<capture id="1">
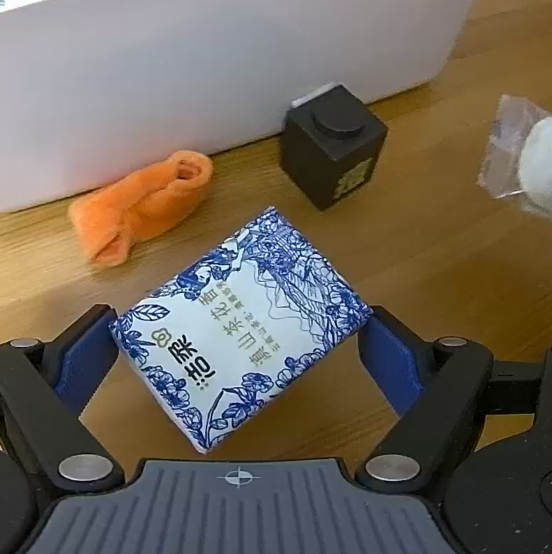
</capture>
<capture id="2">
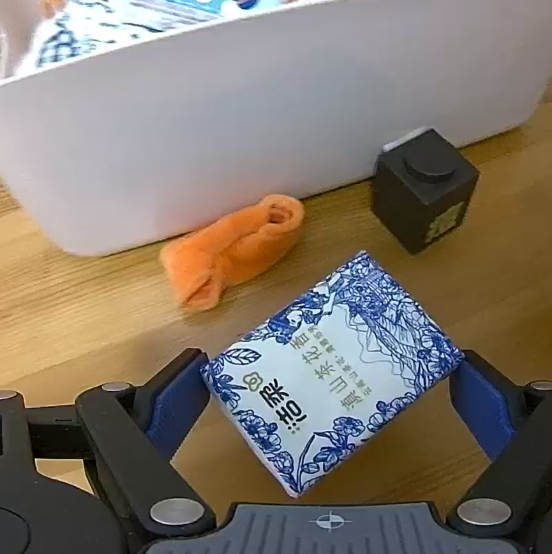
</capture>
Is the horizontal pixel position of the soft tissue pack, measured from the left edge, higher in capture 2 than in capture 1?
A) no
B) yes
B

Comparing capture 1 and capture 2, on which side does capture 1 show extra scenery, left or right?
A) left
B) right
B

